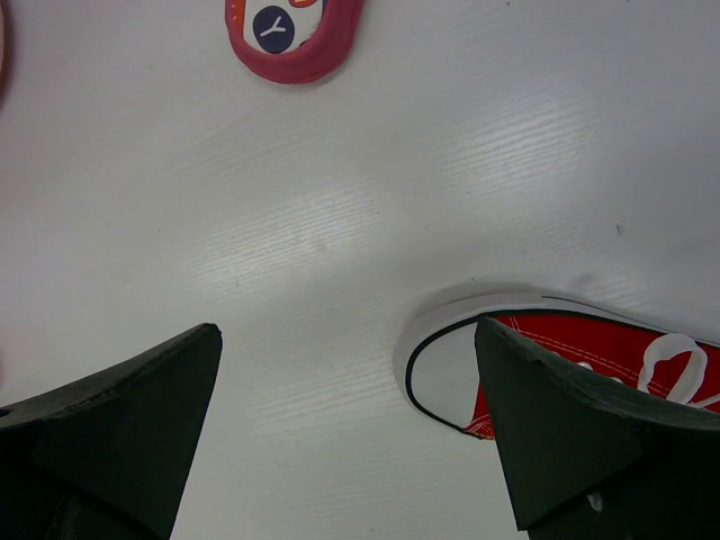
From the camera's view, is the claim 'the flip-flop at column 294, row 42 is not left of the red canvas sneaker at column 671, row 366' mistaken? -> yes
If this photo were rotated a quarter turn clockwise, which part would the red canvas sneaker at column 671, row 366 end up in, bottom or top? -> bottom
